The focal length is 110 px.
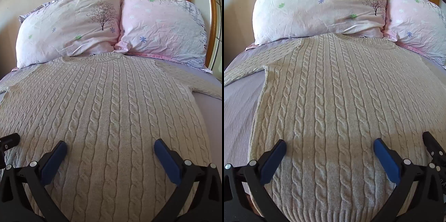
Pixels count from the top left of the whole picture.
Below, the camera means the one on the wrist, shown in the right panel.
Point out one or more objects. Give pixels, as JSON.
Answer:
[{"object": "dark screen", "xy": [225, 37]}, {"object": "lilac sheet", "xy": [228, 109]}, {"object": "cream cable-knit sweater", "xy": [331, 95]}]

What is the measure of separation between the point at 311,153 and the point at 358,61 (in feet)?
0.616

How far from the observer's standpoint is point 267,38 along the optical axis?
0.266 m

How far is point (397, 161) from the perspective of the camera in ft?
0.219

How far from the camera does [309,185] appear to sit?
8.6 cm

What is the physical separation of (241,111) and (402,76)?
1.066ft

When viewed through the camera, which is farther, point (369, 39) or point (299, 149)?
point (369, 39)

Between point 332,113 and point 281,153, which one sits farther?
point 332,113

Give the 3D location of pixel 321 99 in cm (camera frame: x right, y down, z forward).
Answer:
(-1.8, -1.6, 14.2)

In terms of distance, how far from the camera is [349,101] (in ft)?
0.465

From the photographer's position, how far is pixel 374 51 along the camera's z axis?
23.0cm

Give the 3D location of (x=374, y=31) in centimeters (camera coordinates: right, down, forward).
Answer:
(14.1, -27.6, 26.6)

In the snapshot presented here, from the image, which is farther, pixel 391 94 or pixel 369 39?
pixel 369 39

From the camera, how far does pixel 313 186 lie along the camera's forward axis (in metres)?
0.086

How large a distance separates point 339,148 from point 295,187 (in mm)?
66

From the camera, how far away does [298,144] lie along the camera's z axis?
109 mm

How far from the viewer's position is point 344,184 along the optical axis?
0.088 m

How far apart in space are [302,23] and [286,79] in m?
0.240
